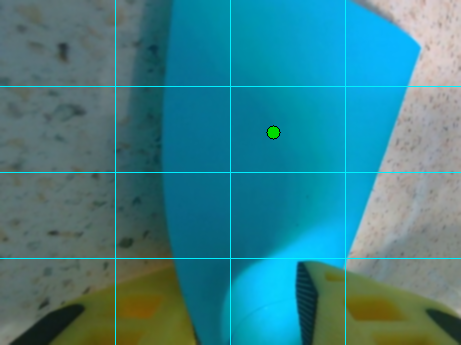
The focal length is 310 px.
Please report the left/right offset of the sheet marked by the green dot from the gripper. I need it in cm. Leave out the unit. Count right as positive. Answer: 0.6
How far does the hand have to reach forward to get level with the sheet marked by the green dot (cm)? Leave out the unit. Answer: 2.2
